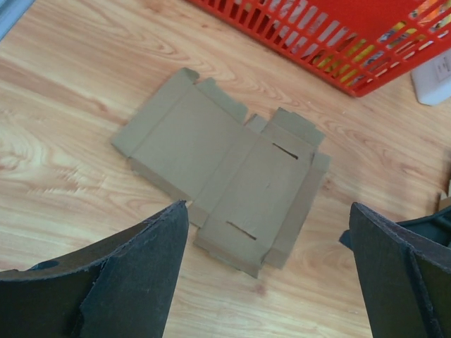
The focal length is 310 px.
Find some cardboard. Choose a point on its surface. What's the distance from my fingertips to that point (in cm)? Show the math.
Where the fingertips would meet: at (268, 207), depth: about 14.9 cm
Cardboard: at (247, 168), depth: about 38.8 cm
Ahead = object depth - fingertip depth = 38.8 - 14.9 = 23.9 cm
Right of the fingertips: about -2.8 cm
Down from the fingertips: about -2.2 cm
Straight-line distance = sqrt(ahead^2 + right^2 + down^2) = sqrt(23.9^2 + (-2.8)^2 + (-2.2)^2) = 24.2 cm
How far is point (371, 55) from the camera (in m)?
0.413
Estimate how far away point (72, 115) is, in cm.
32.3
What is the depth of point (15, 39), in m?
0.322
